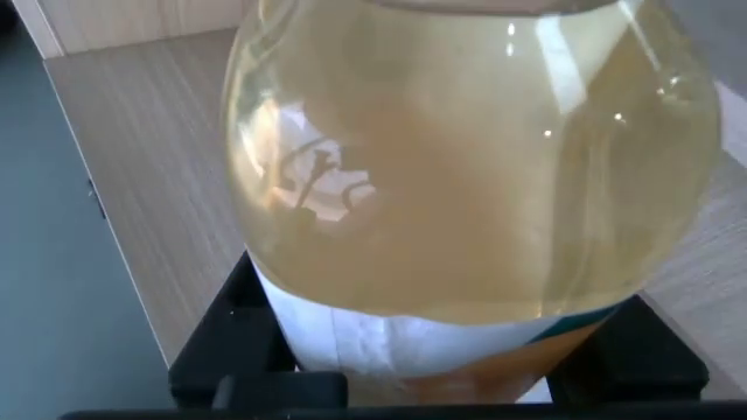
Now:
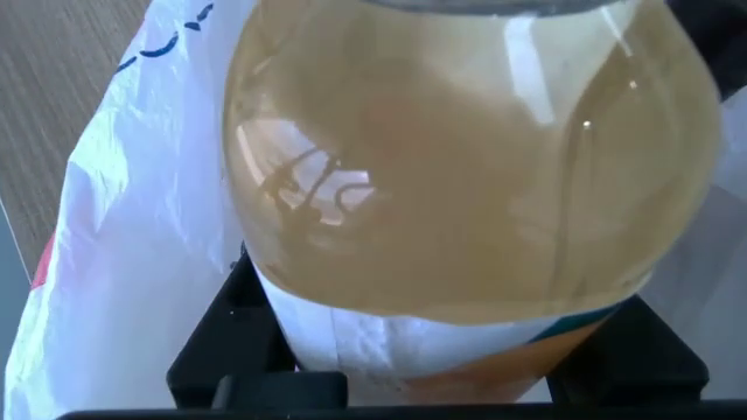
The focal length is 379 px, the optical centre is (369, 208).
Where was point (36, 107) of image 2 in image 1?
[145, 228]
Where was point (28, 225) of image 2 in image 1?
[146, 299]
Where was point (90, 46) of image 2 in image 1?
[173, 188]
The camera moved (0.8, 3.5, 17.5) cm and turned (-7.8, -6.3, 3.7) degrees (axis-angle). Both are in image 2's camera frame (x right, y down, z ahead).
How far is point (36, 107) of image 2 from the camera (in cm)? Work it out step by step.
In image 1: (145, 228)
Lens distortion: small
Without the rotation = (145, 228) rotated by (7.8, 6.3, -3.7) degrees = (198, 189)
Shift in x = 198 - 36 = 162 px
Pixels from centre = 198 - 369 = -171 px
Depth = (focal length · move right - pixels from centre · move ahead) / shift = (379 · 0.8 - (-171) · 17.5) / 162 = (303.2 - (-2992.5)) / 162 = 3295.7 / 162 = 20.3 cm
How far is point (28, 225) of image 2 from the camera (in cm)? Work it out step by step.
In image 1: (146, 299)
Lens distortion: small
Without the rotation = (146, 299) rotated by (7.8, 6.3, -3.7) degrees = (208, 254)
Shift in x = 208 - 28 = 180 px
Pixels from centre = 208 - 369 = -161 px
Depth = (focal length · move right - pixels from centre · move ahead) / shift = (379 · 0.8 - (-161) · 17.5) / 180 = (303.2 - (-2817.5)) / 180 = 3120.7 / 180 = 17.3 cm
